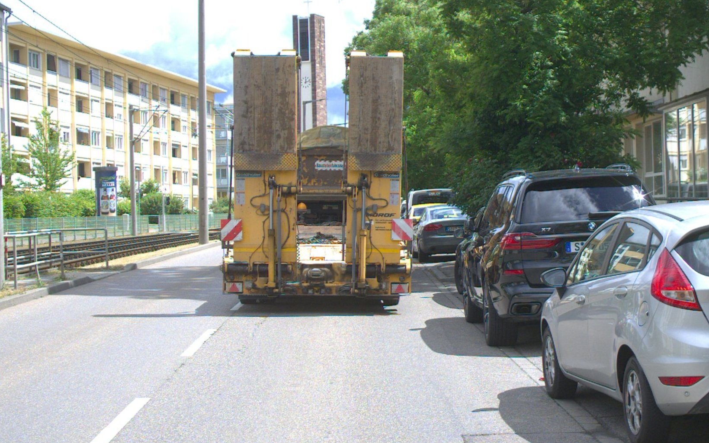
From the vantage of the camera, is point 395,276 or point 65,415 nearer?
point 65,415

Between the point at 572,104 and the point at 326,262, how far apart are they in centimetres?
975

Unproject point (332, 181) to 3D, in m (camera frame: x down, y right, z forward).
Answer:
(-0.82, -0.47, 30.49)

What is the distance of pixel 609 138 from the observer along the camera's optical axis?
28.7m

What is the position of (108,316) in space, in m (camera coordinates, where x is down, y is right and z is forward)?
(1.22, -3.17, 19.09)

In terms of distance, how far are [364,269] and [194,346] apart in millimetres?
4353

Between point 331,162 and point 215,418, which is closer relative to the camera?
point 215,418

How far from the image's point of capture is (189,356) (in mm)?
14596

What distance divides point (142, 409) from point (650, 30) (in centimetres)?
1978

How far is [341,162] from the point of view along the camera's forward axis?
30451 millimetres

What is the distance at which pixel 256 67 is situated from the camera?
62.9 feet

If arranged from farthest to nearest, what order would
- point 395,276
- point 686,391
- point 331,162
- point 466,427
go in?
point 331,162, point 395,276, point 466,427, point 686,391

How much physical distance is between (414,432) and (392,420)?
17.1 inches

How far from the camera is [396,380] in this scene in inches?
503

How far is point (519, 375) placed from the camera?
1294 cm

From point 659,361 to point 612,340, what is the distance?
0.92 metres

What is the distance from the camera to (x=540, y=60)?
27582 mm

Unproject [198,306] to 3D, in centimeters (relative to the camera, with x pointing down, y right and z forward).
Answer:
(121, -221, 2103)

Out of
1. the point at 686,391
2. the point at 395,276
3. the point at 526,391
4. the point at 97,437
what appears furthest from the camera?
the point at 395,276

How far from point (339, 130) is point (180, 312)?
444 inches

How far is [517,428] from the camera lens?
10.0m

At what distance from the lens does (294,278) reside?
768 inches
